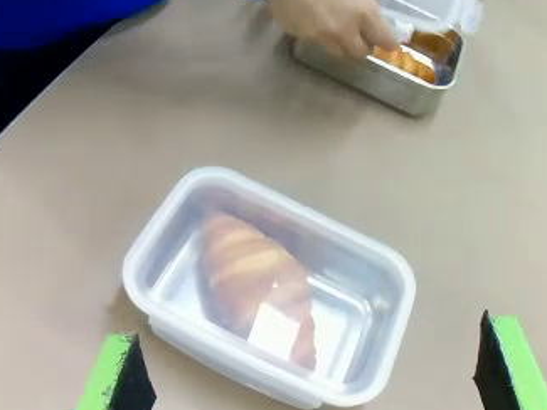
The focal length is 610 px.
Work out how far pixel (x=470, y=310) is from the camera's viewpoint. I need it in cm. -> 51.3 cm
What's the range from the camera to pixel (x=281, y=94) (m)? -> 0.611 m
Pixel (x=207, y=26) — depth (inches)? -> 25.5 in
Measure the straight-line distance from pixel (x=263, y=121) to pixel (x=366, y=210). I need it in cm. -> 13.1 cm
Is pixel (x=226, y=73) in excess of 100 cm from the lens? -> nope
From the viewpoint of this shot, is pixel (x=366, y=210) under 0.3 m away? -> nope
